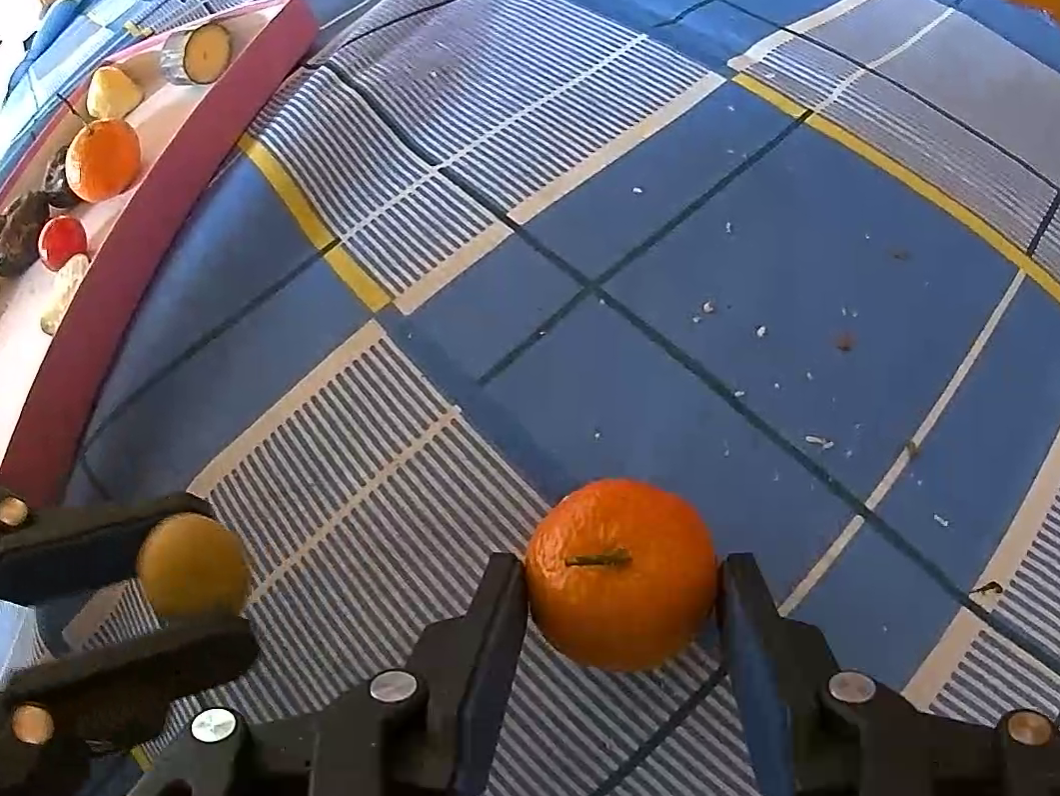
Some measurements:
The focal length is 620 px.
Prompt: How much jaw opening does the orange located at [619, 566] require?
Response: roughly 1.4 inches

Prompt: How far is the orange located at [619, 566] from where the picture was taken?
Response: roughly 4.3 inches

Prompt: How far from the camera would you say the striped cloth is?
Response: roughly 7.5 inches

